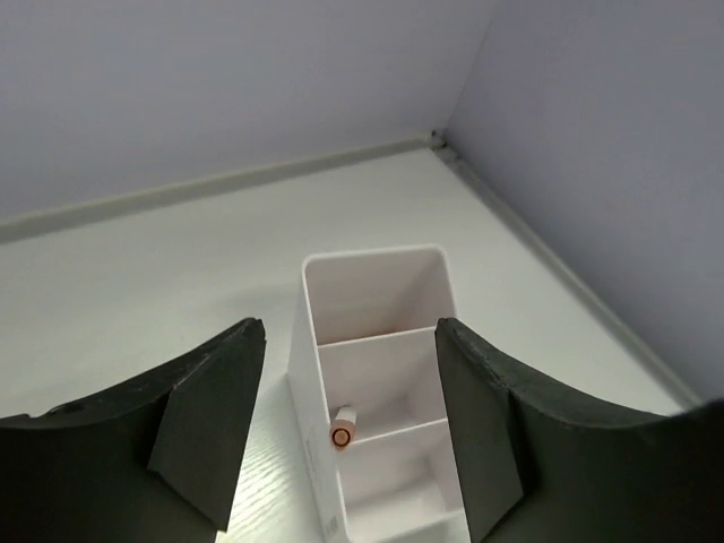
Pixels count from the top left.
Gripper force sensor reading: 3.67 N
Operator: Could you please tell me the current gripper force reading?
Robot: The gripper force reading is 3.67 N.
Operator: Which would the camera see as farther away: the surface at x=341, y=48 or the surface at x=347, y=126? Reply in plain English.
Robot: Out of the surface at x=341, y=48 and the surface at x=347, y=126, the one further from the camera is the surface at x=347, y=126.
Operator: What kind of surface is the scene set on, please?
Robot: A plain, pale tabletop-like surface.
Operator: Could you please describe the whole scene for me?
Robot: A white organizer with three open compartments stands on a pale surface, with a small cylindrical object that has a reddish-brown end resting in it. Two dark gripper fingers reach in from the left and right sides. Plain greyish panels rise behind and to the right, meeting at a corner.
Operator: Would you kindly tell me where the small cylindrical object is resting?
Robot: It is in the middle compartment of the white organizer.
Operator: Find the distance between the point at x=343, y=431 and the camera. Give it in millimetres. Reply in plain English.
Robot: The point at x=343, y=431 appears at a camera distance of 235 millimeters.
